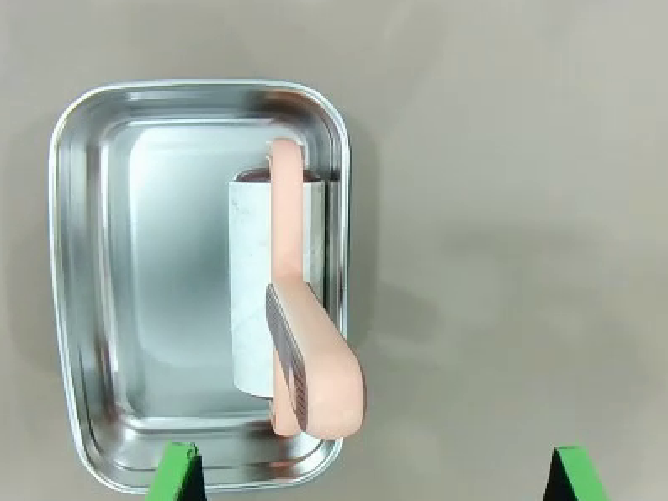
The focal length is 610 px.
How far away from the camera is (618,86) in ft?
1.074

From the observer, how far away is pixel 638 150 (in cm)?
33.6

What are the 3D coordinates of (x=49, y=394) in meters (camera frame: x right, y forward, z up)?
(-0.158, 0.305, -0.075)

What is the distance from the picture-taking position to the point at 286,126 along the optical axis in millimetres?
300

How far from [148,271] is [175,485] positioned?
0.200 metres

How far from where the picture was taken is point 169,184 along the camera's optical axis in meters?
0.298

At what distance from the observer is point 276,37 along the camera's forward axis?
0.972 feet

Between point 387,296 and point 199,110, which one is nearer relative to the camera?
point 199,110

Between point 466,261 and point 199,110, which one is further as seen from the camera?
point 466,261

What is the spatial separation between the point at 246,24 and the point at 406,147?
0.104 meters

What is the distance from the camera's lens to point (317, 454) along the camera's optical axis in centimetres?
27.8

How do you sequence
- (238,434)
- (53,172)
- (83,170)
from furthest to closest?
(238,434) > (83,170) > (53,172)

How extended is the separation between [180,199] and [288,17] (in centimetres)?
10.6

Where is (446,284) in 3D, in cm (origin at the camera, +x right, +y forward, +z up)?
(6.2, 33.0, -1.9)

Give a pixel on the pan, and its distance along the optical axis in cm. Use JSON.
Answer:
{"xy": [160, 397], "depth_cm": 31.3}

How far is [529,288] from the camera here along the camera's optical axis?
33.8 cm

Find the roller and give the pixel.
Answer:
(254, 278)

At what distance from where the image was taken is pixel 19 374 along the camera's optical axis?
30.0cm

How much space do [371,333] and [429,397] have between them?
54 millimetres
